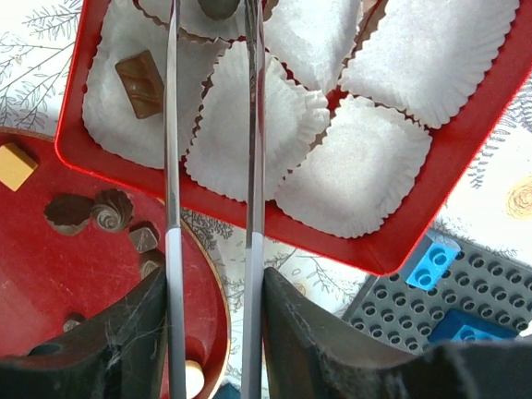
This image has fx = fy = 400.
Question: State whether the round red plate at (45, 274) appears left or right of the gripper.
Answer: left

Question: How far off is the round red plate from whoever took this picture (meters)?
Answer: approx. 0.301 metres

